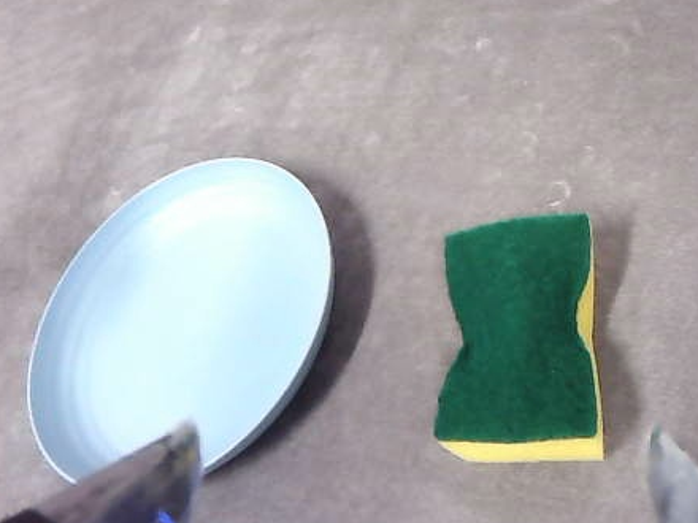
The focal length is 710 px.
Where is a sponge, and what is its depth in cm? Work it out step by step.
Location: (522, 335)
Edges: (513, 219), (519, 461)
Apparent size = √((519 - 513)² + (461 - 219)²) = 242 px
True size ≈ 10.4 cm
Distance = focal length × true size / apparent size = 710 × 10.4 / 242 = 30.5 cm
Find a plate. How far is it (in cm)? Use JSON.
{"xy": [183, 311], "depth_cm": 41.9}
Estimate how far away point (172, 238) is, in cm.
45.0
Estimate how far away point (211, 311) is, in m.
0.410
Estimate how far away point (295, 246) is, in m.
0.395
